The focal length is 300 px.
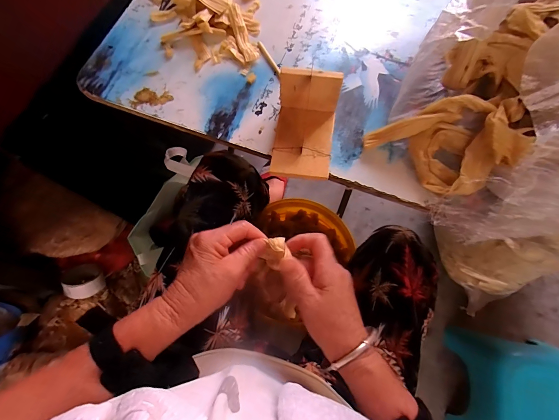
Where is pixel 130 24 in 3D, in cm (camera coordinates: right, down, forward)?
(-22.8, -28.4, 45.5)

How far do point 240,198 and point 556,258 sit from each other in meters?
0.551

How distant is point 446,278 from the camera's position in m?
0.779

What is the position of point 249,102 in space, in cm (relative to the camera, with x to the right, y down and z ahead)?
(-4.1, -14.9, 41.3)

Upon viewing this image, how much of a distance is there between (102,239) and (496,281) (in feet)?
3.087

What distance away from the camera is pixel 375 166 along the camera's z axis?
1.252ft

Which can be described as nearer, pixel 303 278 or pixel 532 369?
pixel 303 278

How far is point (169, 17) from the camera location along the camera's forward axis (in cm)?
45.9

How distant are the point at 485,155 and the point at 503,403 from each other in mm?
539

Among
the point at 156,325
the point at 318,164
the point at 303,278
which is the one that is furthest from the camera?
the point at 318,164

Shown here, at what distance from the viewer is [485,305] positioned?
0.746m

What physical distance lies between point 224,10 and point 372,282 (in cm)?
46.5

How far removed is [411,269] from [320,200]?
1.403 ft

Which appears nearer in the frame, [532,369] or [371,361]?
[371,361]

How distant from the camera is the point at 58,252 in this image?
69.4 centimetres

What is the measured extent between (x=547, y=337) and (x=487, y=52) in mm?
731

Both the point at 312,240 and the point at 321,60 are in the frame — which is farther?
the point at 321,60

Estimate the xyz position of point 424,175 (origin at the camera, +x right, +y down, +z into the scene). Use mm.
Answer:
(176, -42, 362)

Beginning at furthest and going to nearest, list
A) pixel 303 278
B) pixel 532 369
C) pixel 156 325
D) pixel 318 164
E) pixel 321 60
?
1. pixel 532 369
2. pixel 321 60
3. pixel 318 164
4. pixel 303 278
5. pixel 156 325

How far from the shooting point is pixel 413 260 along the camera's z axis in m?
0.478

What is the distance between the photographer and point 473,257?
0.637 m

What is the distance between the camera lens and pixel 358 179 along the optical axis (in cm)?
37.7

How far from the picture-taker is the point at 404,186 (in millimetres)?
369
